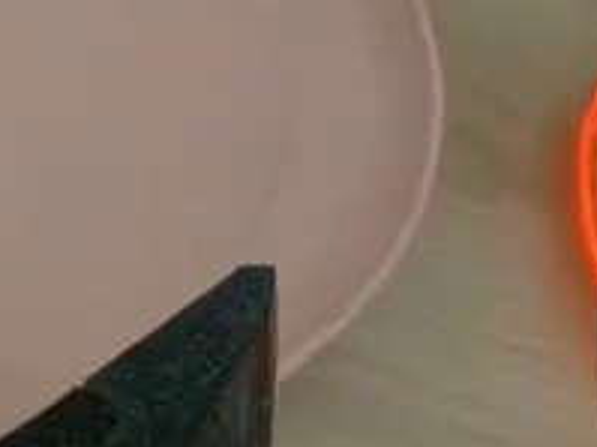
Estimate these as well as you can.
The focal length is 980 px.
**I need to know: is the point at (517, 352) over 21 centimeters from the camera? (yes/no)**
Yes.

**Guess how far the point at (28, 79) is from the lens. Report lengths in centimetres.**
Measured from the camera, the point at (28, 79) is 23 centimeters away.

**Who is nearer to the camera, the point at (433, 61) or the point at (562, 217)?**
Of the point at (433, 61) and the point at (562, 217), the shallower in depth is the point at (433, 61).

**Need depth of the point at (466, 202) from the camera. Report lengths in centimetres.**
The distance from the camera to the point at (466, 202) is 28 centimeters.

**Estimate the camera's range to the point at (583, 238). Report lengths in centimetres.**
The camera sees the point at (583, 238) at a depth of 27 centimeters.

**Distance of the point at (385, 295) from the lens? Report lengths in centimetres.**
The estimated depth of the point at (385, 295) from the camera is 26 centimeters.

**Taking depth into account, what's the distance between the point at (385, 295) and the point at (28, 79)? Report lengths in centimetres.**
The actual distance between the point at (385, 295) and the point at (28, 79) is close to 11 centimeters.

